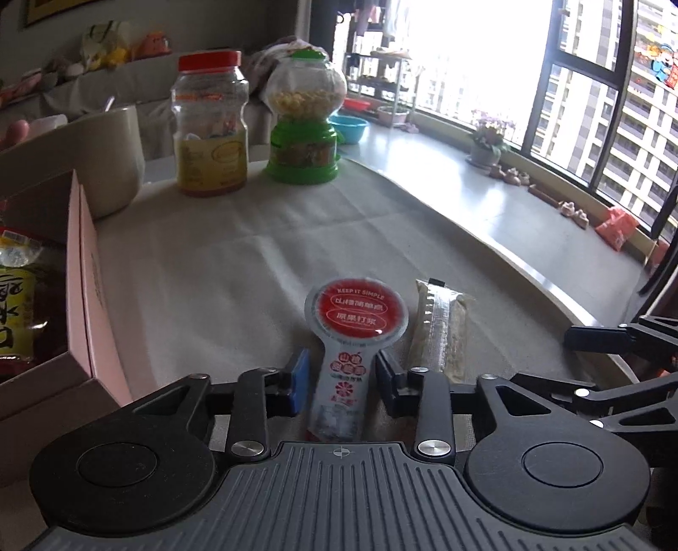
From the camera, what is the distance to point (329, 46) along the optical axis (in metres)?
1.597

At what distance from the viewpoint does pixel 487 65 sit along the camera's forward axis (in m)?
2.077

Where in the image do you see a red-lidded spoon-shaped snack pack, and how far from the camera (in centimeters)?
(355, 335), 16.3 centimeters

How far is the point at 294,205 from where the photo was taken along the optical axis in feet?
0.975

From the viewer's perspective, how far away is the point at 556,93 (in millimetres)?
1768

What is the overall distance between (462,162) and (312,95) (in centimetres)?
239.2

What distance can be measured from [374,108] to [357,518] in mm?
3664

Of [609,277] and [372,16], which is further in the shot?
[372,16]

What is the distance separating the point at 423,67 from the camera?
253.3cm

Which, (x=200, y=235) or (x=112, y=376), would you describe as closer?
(x=112, y=376)

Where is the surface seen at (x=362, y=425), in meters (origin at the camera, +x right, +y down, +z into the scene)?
(0.010, 0.068, 0.139)

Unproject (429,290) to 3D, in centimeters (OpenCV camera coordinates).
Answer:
(5.7, 0.6, 19.7)

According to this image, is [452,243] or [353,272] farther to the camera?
[452,243]

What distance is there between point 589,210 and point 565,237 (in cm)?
61.6

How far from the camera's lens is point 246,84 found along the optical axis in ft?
0.864

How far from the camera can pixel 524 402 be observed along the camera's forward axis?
7.6 cm

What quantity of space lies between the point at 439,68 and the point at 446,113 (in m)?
0.475

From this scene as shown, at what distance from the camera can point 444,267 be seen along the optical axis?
0.819 feet
